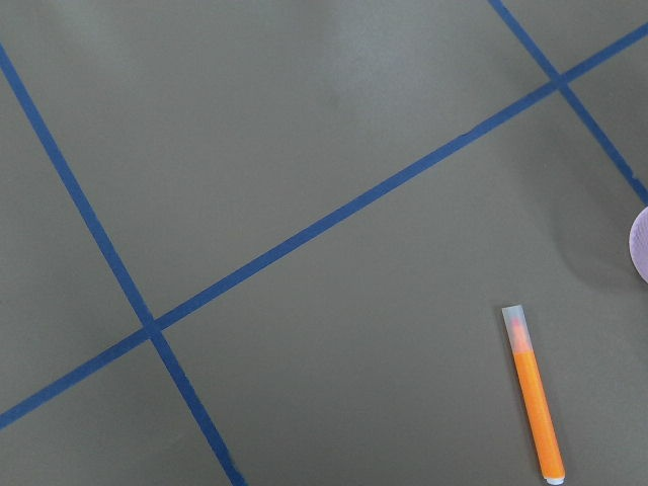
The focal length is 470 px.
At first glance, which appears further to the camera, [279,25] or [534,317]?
[279,25]

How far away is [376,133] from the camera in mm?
402

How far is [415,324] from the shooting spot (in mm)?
375

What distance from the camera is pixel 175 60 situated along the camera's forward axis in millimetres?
409

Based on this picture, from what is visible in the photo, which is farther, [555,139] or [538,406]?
[555,139]

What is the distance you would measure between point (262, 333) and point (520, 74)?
1.035ft

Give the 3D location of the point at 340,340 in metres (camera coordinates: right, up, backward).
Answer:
(0.013, -0.076, -0.372)

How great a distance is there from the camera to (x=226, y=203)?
0.389 m

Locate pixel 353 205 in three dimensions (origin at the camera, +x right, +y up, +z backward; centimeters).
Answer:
(2.5, 3.3, -39.1)

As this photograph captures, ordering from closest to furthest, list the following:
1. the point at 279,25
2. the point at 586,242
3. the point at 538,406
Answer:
the point at 538,406, the point at 586,242, the point at 279,25

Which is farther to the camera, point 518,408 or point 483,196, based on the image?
point 483,196

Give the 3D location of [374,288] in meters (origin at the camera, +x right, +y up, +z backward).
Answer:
(0.040, -0.035, -0.379)

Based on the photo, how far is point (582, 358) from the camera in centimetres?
37.3

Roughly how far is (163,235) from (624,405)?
1.281 feet

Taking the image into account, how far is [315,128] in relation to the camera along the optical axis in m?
0.401

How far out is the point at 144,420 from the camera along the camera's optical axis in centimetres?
35.9

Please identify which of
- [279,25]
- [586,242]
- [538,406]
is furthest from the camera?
[279,25]

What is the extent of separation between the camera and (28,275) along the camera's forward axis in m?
0.376

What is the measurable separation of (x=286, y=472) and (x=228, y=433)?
0.172ft

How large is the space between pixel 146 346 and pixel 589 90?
0.433m

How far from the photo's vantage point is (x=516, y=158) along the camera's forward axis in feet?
1.312

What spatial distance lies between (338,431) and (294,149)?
0.230 metres

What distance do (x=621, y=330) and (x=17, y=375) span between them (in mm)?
477
